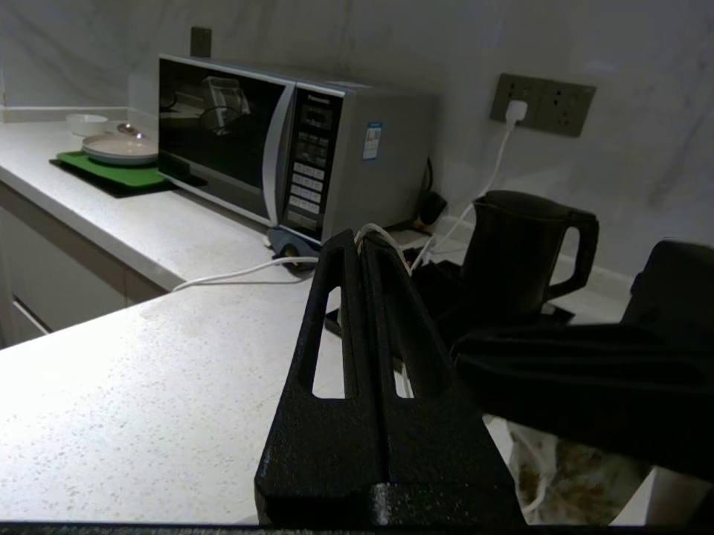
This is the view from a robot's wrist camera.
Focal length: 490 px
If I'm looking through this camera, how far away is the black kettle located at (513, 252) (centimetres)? 71.3 cm
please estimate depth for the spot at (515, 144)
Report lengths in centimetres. 97.4 cm
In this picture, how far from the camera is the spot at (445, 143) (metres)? 1.050 m
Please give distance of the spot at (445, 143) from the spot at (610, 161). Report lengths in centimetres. 30.9 cm
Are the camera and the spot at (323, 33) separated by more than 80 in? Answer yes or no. No
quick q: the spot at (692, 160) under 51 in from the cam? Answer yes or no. Yes
